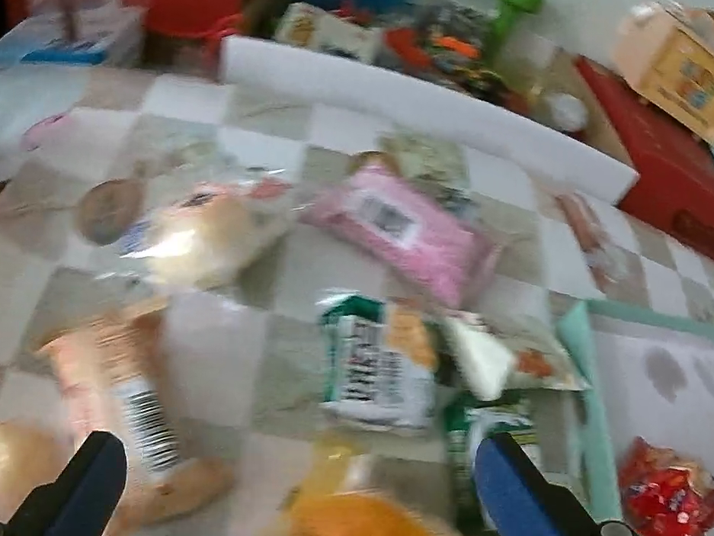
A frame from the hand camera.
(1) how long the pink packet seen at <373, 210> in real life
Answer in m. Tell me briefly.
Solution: Measured end to end, the pink packet seen at <373, 210> is approximately 0.109 m.
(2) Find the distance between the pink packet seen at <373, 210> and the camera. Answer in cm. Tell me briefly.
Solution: In camera coordinates, the pink packet seen at <373, 210> has a depth of 25.9 cm.
